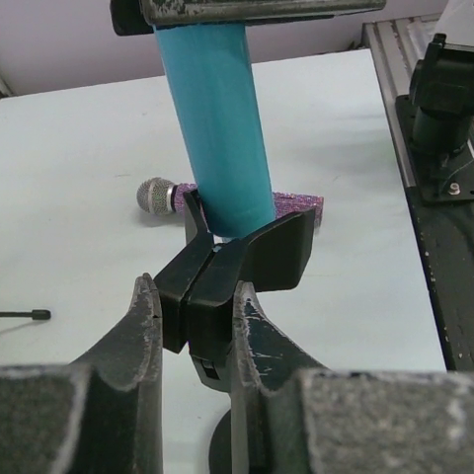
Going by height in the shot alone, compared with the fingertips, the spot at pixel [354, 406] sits lower.
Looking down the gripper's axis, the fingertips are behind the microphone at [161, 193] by 31.7 centimeters.
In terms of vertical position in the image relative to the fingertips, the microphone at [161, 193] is further up.
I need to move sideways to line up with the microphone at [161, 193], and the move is 6.0 centimeters left.
